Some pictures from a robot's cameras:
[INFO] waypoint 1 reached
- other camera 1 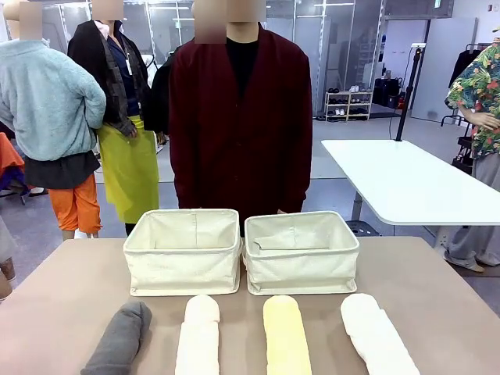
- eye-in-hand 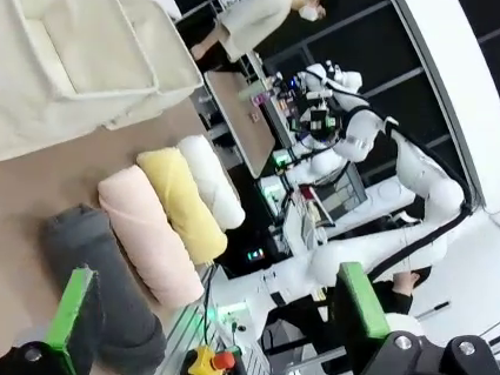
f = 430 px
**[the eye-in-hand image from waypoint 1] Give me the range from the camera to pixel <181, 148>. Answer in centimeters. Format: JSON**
{"result_cm": 88.8}

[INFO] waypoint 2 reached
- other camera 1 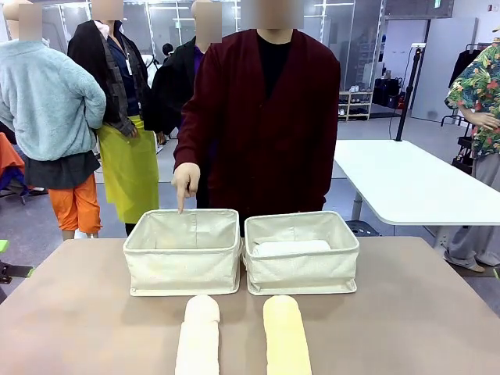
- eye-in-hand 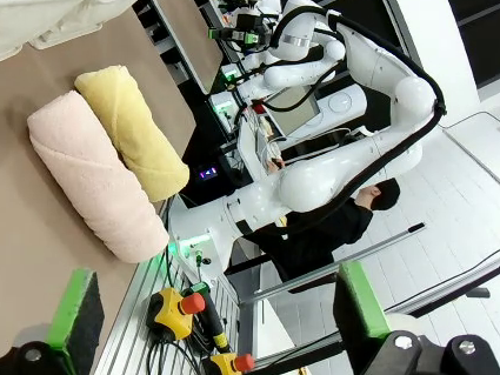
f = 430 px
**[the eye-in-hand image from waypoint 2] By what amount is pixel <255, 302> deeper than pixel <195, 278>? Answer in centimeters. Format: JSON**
{"result_cm": 32.9}

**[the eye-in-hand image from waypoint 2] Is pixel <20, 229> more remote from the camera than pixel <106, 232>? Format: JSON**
{"result": false}

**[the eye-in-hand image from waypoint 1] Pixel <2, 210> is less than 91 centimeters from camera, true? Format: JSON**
{"result": true}

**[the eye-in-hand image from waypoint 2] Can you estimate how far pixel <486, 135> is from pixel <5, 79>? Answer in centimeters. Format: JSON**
{"result_cm": 451.1}

